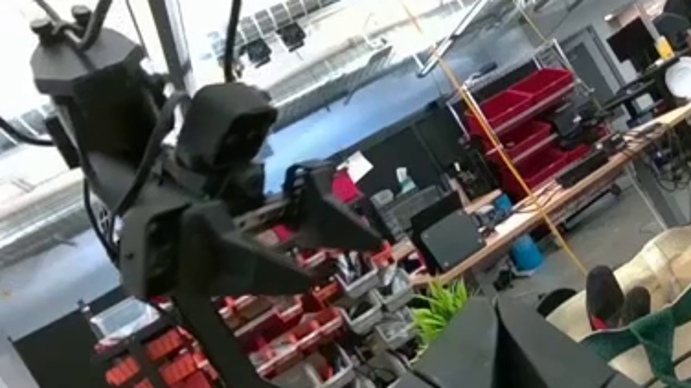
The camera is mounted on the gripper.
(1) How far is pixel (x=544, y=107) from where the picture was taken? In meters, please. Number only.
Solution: 4.57
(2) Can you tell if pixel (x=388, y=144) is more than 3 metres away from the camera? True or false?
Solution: True
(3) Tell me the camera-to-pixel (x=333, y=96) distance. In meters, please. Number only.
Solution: 4.97
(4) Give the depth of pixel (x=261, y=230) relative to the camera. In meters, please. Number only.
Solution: 0.44
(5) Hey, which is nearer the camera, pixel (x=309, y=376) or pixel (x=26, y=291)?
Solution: pixel (x=309, y=376)
